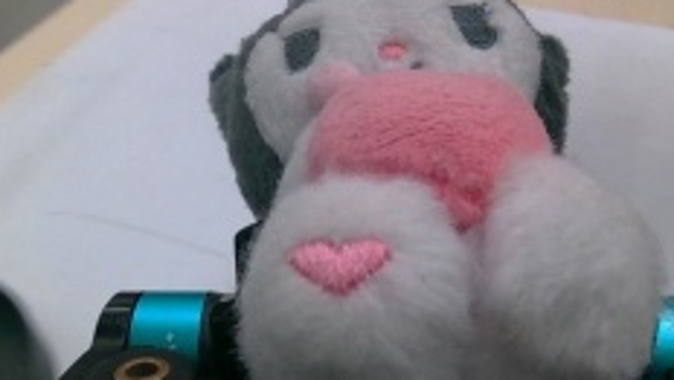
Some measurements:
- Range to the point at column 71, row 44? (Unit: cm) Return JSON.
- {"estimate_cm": 51.3}
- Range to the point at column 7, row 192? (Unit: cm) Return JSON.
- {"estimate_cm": 38.9}
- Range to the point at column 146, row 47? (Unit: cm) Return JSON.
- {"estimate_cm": 50.7}
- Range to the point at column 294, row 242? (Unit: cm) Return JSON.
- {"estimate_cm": 6.2}
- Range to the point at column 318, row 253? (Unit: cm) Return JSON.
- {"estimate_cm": 6.1}
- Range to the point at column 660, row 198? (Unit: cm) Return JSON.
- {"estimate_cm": 36.6}
